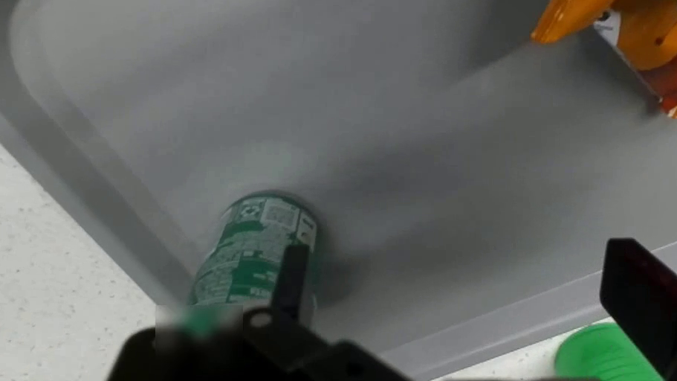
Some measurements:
the can near (x=239, y=252) vs pixel (x=588, y=13) closest - pixel (x=588, y=13)
pixel (x=403, y=27) depth (from camera) - 23.8 centimetres
pixel (x=665, y=246) vs pixel (x=65, y=16) closest - pixel (x=65, y=16)
